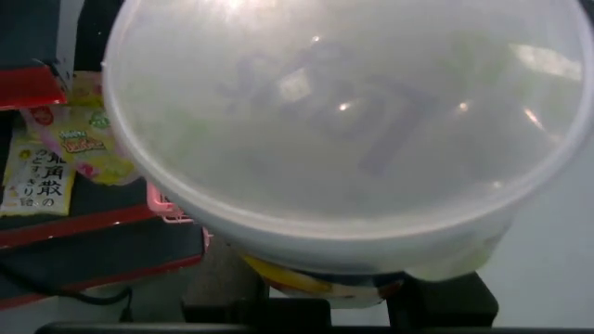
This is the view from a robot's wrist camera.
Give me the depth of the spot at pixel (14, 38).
32.0 centimeters
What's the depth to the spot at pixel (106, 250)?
99.7 centimeters
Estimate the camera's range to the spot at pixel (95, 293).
102.5 centimeters
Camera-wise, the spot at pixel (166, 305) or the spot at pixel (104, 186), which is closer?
the spot at pixel (104, 186)
